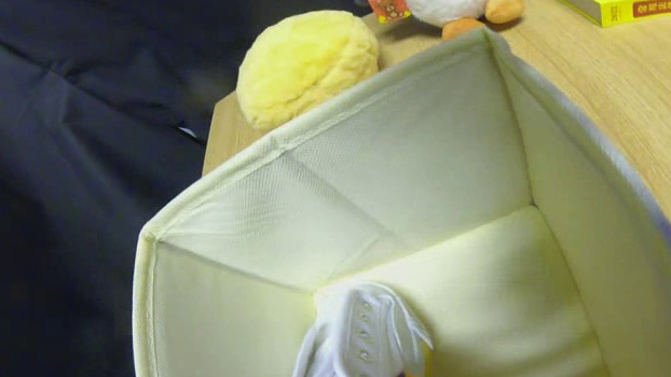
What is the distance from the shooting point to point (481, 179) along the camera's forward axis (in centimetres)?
17.8

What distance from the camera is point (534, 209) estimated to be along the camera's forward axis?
8.15 inches

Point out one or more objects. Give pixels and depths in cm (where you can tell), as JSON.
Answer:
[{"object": "cream fabric storage box", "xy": [632, 267]}, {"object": "white shoe", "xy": [360, 348]}, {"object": "yellow fluffy ball", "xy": [306, 66], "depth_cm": 30.4}]

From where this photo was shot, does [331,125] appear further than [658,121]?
No

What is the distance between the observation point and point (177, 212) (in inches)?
6.33

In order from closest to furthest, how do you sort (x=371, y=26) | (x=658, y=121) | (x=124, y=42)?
(x=658, y=121) → (x=371, y=26) → (x=124, y=42)

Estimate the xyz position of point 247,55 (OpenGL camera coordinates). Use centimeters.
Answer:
(-9.3, 15.8, -33.3)

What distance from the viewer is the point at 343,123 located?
13.4 centimetres

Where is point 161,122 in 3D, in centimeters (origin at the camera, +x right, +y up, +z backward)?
(-42.3, 19.5, -77.6)

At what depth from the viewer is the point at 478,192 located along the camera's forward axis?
18.8 cm

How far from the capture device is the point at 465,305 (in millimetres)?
205

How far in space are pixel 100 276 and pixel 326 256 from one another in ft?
2.106

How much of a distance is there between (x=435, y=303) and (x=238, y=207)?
14.5cm

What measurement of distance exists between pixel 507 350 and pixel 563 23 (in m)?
0.381

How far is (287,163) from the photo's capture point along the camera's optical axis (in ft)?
0.482

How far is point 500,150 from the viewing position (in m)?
0.160

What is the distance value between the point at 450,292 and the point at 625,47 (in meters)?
0.328

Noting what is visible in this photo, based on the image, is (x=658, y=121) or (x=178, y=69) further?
(x=178, y=69)
